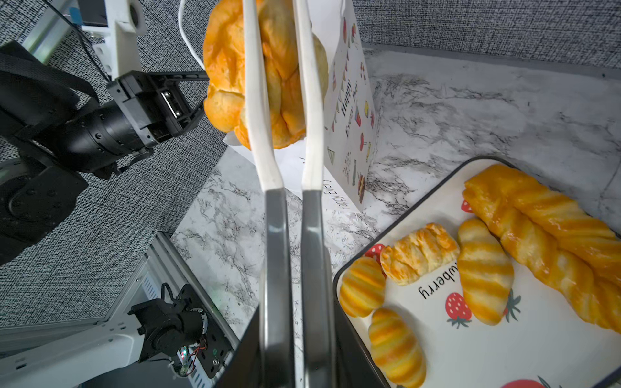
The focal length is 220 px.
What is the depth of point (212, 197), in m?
0.63
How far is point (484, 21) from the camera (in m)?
0.41
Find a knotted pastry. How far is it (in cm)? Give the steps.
Location: (361, 293)
Edge pixels: (342, 284), (384, 290)
Size in pixels = √((384 - 342)² + (290 - 284)²) = 42 px
True size ≈ 6.7 cm
Depth = focal length · true size / size in pixels = 220 · 6.7 / 42 = 35.1 cm
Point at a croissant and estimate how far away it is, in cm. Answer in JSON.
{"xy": [484, 263], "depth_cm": 29.8}
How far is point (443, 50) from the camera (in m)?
0.48
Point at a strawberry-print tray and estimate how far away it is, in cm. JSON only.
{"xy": [542, 349], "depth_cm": 27.4}
